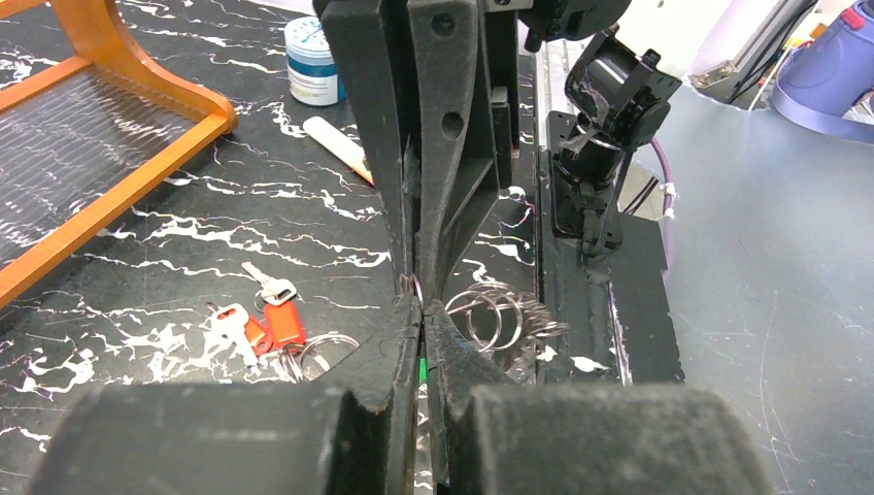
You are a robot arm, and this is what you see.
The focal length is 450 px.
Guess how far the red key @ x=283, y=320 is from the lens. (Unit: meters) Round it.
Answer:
0.34
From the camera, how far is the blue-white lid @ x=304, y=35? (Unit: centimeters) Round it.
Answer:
46
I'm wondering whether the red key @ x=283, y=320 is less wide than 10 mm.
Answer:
No.
